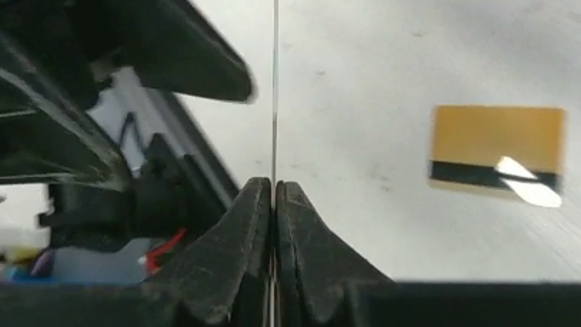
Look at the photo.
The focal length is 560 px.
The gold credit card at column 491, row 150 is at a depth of 333 mm.
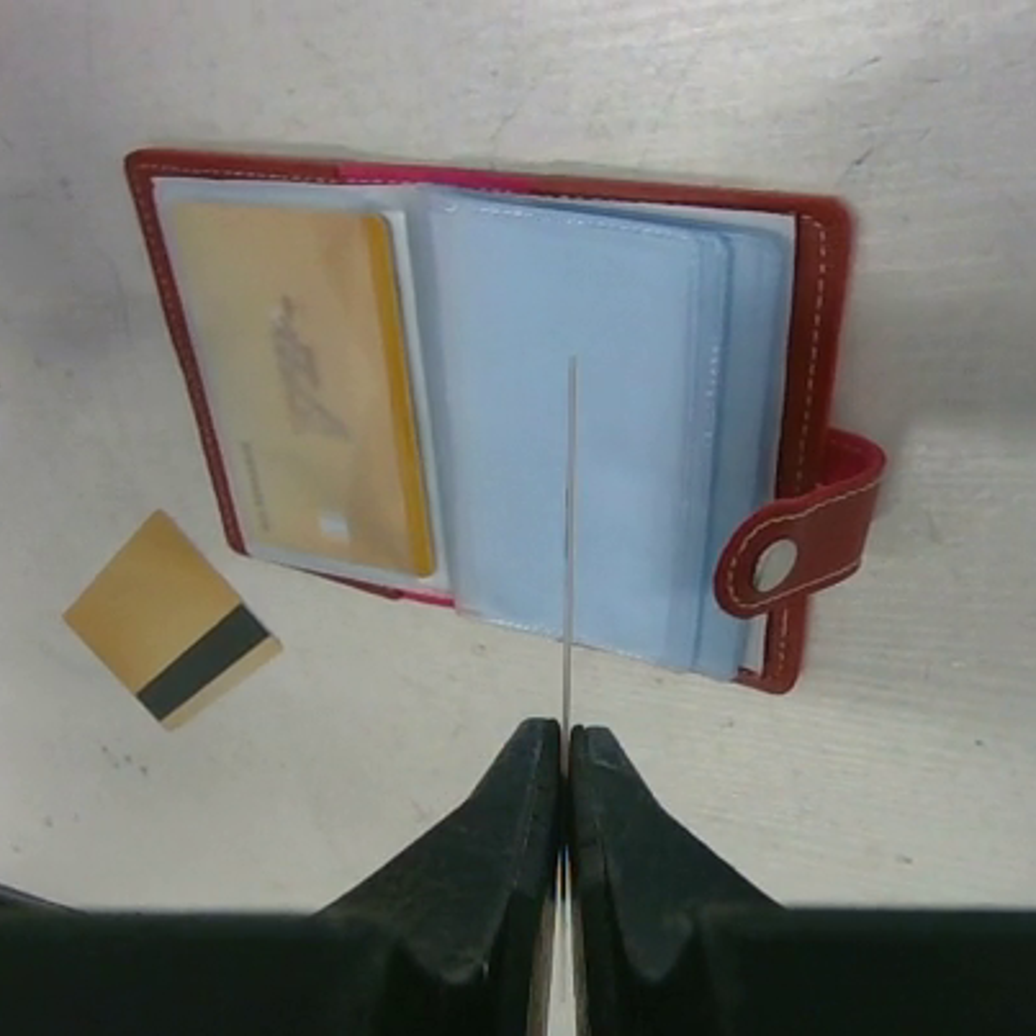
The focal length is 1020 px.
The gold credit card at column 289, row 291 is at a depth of 215 mm.
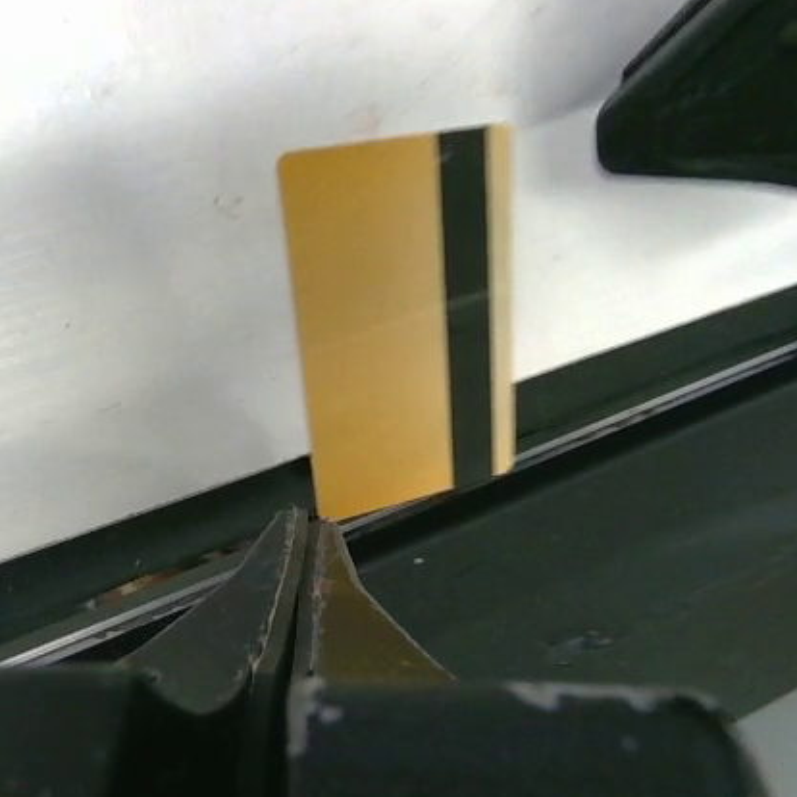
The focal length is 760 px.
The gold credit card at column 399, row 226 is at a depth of 164 mm.
